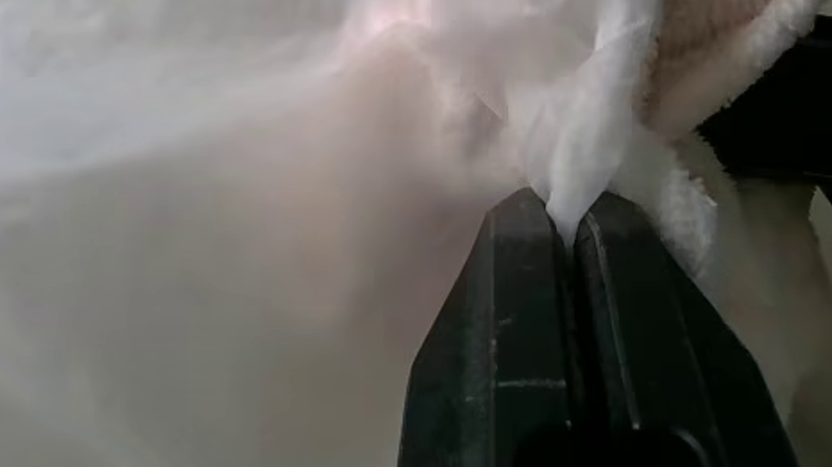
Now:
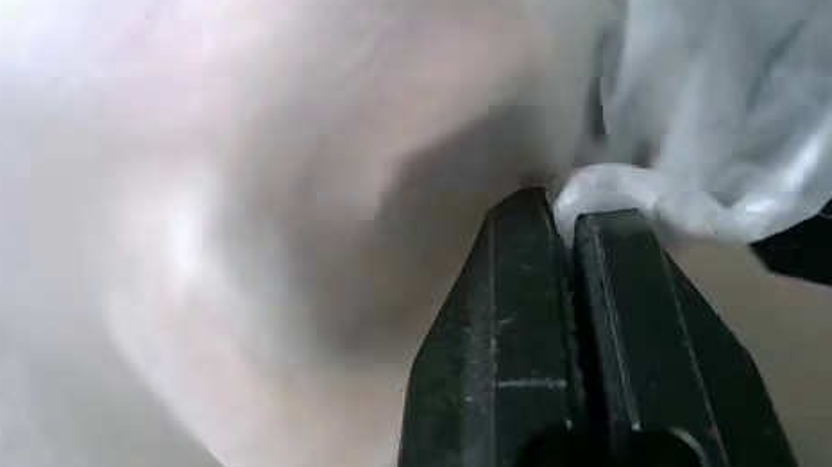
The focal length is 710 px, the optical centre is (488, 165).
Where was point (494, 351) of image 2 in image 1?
on the gripper
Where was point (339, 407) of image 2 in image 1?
hidden
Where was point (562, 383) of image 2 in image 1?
on the gripper
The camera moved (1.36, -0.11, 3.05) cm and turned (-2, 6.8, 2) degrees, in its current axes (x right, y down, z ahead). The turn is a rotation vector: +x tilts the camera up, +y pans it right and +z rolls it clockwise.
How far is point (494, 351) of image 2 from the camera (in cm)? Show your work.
Match in image 1: it moves with the camera, so can't triangulate
Estimated depth ≈ 6.3 cm
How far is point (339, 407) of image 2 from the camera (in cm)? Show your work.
Match in image 1: hidden, so can't triangulate
Estimated depth ≈ 8.7 cm
